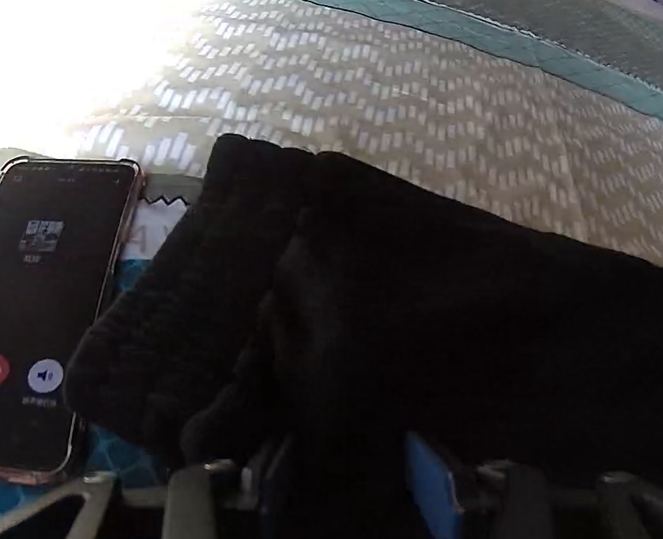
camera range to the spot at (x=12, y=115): 27.6 cm
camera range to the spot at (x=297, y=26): 40.2 cm
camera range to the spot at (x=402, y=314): 18.4 cm
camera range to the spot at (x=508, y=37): 48.1 cm
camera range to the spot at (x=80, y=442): 16.1 cm
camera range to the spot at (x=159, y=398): 15.0 cm
